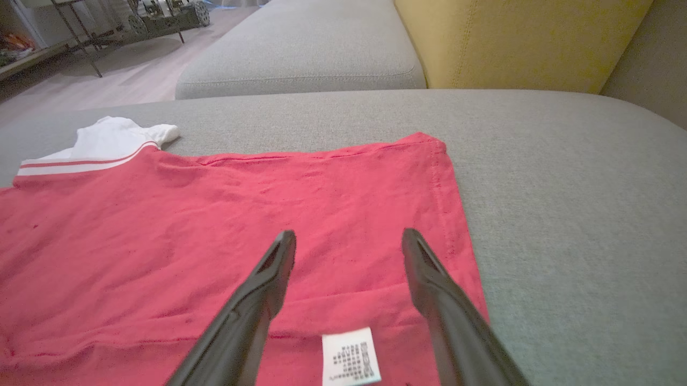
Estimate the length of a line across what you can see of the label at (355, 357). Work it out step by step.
Real size ≈ 2.6 cm
Edge pixels: (323, 363), (375, 354)
Size in pixels = √((375 − 323)² + (363 − 354)²) = 53 px
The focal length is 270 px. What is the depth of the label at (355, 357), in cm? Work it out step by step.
Distance from the camera = focal length × real size / size in pixels = 270 × 2.6 / 53 = 13.2 cm
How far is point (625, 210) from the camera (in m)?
0.196
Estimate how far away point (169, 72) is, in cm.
156.1
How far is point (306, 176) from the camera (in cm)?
22.6
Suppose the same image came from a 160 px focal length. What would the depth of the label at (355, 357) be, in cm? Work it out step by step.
Distance from the camera = focal length × real size / size in pixels = 160 × 2.6 / 53 = 7.8 cm
